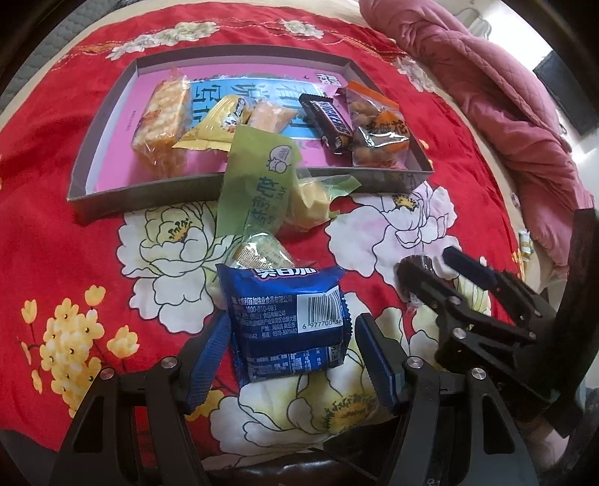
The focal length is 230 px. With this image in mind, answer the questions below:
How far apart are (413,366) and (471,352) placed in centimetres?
3.9

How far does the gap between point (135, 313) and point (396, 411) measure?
145 millimetres

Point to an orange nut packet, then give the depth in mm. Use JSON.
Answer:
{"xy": [378, 135], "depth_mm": 164}

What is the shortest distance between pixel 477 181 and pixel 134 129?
18.05 inches

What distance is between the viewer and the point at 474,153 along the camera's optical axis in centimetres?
30.9

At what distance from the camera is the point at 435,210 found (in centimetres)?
20.6

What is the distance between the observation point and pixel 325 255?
0.533ft

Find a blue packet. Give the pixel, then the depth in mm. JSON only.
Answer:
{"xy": [284, 325], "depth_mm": 112}

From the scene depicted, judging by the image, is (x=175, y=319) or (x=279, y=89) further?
(x=279, y=89)

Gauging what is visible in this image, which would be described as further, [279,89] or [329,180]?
[279,89]

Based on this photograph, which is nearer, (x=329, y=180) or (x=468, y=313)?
(x=468, y=313)

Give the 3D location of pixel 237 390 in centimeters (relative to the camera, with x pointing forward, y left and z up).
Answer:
(11.4, 3.3, -7.7)

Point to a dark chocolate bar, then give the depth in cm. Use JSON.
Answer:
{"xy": [327, 122], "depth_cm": 18.4}

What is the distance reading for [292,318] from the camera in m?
0.112

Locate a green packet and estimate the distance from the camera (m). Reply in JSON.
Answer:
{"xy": [258, 183], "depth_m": 0.132}

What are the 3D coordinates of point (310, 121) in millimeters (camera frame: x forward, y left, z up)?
(201, -16, 134)

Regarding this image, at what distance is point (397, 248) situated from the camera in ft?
0.594

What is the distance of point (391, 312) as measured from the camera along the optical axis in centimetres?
16.0

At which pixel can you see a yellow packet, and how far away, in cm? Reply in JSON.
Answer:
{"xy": [217, 125], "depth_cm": 11.7}

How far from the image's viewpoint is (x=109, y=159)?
0.446 ft

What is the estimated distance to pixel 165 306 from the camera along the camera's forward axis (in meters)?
0.123

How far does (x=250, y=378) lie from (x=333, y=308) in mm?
60

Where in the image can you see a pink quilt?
[505, 111]
